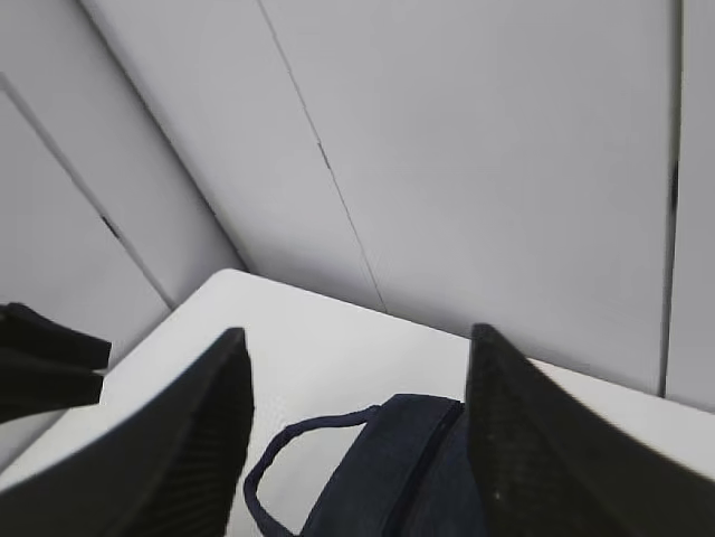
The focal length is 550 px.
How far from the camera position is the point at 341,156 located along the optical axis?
2.068 feet

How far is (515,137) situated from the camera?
467mm

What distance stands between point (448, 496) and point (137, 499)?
35.3 centimetres

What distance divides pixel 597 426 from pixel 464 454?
13.25 inches

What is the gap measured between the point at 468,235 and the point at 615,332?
7.00 inches

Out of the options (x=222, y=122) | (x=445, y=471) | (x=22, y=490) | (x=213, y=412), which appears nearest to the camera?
(x=22, y=490)

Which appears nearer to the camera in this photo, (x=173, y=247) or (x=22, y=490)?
(x=22, y=490)

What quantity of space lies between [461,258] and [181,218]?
1.730 ft

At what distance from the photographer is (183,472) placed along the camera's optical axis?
0.077 m

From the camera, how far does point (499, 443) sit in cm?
9.7

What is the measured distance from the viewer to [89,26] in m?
0.776

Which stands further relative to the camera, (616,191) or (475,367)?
(616,191)

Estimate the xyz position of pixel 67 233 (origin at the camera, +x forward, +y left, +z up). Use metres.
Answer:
(0.789, 0.418, 0.021)

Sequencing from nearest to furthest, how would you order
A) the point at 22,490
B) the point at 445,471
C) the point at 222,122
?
the point at 22,490 < the point at 445,471 < the point at 222,122

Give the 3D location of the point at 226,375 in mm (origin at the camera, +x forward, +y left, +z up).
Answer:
(98, 24, -23)

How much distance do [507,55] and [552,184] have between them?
122mm

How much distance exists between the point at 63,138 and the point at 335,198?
39.4 cm

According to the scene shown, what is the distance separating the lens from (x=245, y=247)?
1.001 meters

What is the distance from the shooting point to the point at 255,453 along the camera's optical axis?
2.229 feet

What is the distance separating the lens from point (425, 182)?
0.576 m

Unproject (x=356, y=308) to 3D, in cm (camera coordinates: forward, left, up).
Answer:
(80.6, 0.5, -8.8)

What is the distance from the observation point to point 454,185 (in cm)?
55.3

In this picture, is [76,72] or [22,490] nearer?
[22,490]
